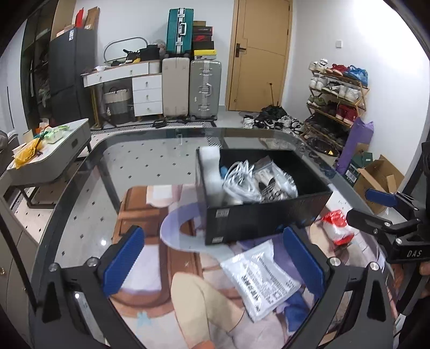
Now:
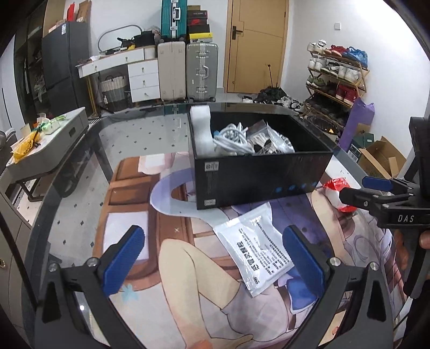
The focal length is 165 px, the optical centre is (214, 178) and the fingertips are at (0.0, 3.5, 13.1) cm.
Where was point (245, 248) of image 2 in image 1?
[248, 281]
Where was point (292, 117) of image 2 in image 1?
[295, 152]
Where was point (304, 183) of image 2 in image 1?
[304, 219]
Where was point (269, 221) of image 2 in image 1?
[271, 258]
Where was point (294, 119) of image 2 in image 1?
[297, 156]
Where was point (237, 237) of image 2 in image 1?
[241, 272]
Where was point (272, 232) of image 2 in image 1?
[273, 267]
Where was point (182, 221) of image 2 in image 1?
[192, 256]
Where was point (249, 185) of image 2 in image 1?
[254, 224]
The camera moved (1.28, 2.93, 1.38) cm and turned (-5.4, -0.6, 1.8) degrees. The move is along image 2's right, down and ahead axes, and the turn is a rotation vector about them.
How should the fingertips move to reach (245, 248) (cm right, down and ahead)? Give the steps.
Match in image 1: (248, 281)
Lens distortion: too large to triangulate
Depth ≈ 15.3 cm
Right of the camera ≈ 3.1 cm
Down from the camera ≈ 7.0 cm
Offset = (right, down, depth) - fingertips = (3.1, 7.0, 15.3) - (0.0, 3.5, 13.1) = (3.1, 3.5, 2.2) cm
Between the fingers? no
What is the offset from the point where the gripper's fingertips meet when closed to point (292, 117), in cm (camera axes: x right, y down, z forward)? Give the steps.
Match in image 1: (295, 152)
Lens distortion: too large to triangulate
Depth ≈ 24.5 cm
Right of the camera ≈ 13.3 cm
Down from the camera ≈ -10.4 cm
Offset = (right, down, depth) - fingertips = (13.3, -10.4, 24.5) - (0.0, 3.5, 13.1) = (13.3, -13.9, 11.4) cm
Between the fingers? no
